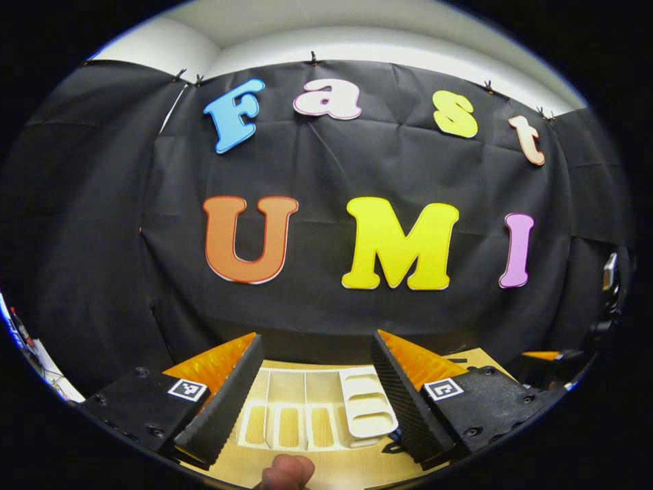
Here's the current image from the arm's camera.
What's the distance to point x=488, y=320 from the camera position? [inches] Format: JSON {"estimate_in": 21.9}
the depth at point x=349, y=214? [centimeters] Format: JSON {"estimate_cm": 55.4}
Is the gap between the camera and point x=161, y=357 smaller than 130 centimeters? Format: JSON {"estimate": true}
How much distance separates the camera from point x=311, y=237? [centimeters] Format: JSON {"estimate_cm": 56.3}
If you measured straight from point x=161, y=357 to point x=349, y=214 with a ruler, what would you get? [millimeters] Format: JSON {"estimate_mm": 897}
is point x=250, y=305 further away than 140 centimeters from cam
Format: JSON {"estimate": false}
